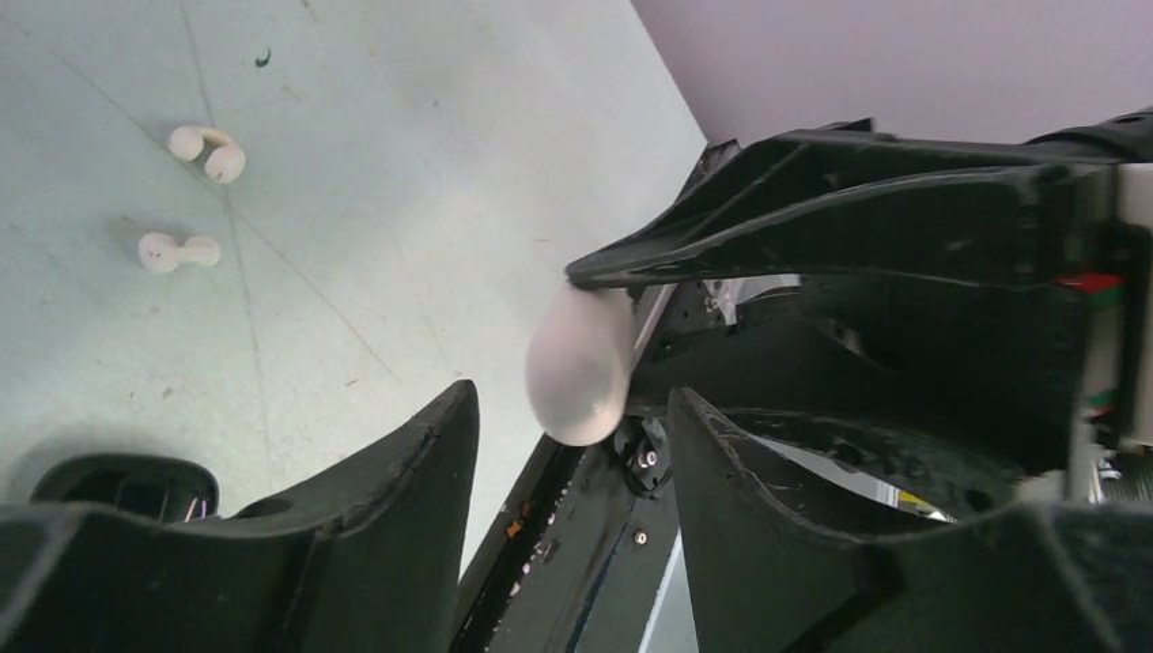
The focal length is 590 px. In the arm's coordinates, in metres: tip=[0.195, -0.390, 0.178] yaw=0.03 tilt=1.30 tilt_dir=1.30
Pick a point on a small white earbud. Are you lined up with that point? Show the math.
Small white earbud: pixel (162, 255)
Where the gripper would land if it went straight down: (531, 403)
Gap right in the image: about -0.066 m
Gap up in the image: about 0.066 m
Image right, in the arm's axes = (cos(yaw), sin(yaw)) = (cos(0.03), sin(0.03)) = (1.000, 0.030)
Image up, in the arm's axes = (-sin(yaw), cos(yaw)) = (-0.030, 1.000)
Move = gap right * image right + gap up * image up = -0.066 * (1.000, 0.030) + 0.066 * (-0.030, 1.000) = (-0.068, 0.064) m
Goal = tip + move = (0.195, -0.390) + (-0.068, 0.064) = (0.127, -0.326) m
Distance to move = sqrt((-0.068)^2 + 0.064^2) = 0.093 m
Lined up (within 0.02 m)? 0.093 >= 0.02, so no
